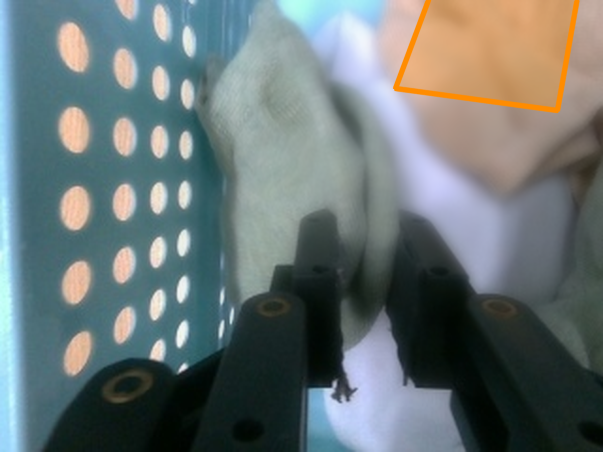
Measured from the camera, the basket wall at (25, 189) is 70 mm away.
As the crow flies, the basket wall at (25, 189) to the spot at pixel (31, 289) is 17 mm.
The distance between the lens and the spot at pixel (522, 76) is 111 mm.
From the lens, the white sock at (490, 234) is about 117 mm away.
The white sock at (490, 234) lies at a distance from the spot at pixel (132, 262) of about 98 mm.
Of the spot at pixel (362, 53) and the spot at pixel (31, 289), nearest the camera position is the spot at pixel (31, 289).
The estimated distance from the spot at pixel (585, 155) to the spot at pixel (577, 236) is 24 mm.
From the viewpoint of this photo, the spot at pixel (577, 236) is 106 mm away.
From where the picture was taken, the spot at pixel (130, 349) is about 104 mm away.
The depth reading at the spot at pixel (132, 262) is 102 mm.
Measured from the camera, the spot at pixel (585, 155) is 110 mm away.
